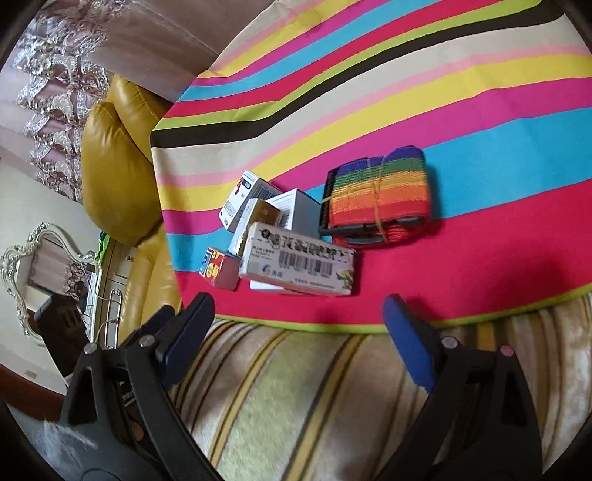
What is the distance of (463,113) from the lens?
13.5cm

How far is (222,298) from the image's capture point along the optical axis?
0.879 ft

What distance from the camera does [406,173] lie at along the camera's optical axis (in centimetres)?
12.4

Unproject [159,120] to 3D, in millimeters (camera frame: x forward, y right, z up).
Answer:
(419, -332, 263)

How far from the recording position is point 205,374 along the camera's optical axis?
16.4 cm

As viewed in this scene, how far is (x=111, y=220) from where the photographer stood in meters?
0.597

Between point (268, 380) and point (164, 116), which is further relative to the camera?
point (164, 116)

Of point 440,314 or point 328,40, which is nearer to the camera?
point 440,314

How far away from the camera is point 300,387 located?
4.58 inches

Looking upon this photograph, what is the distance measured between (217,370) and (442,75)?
35.4cm

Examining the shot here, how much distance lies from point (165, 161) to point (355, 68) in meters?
0.369

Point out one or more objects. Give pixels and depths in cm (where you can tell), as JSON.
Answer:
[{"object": "strap roll", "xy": [377, 196], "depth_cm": 13.2}, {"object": "ornate mirror", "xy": [28, 266]}, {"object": "long barcode box", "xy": [299, 262], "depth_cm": 13.8}]

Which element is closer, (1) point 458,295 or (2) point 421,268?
(1) point 458,295

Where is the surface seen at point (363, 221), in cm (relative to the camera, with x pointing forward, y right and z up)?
(13.4, 3.9, 0.6)

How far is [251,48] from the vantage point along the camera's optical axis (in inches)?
16.43

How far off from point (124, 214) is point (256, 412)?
0.719 meters

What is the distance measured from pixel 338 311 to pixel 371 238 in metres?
0.058

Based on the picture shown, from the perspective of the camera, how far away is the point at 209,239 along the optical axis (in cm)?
35.4
